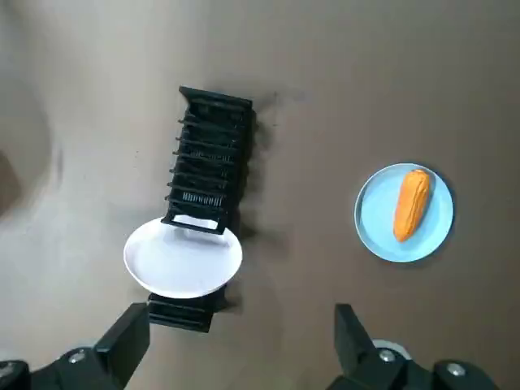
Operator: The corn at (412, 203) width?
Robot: 0.051 meters
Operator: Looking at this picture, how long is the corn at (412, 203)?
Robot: 0.132 meters
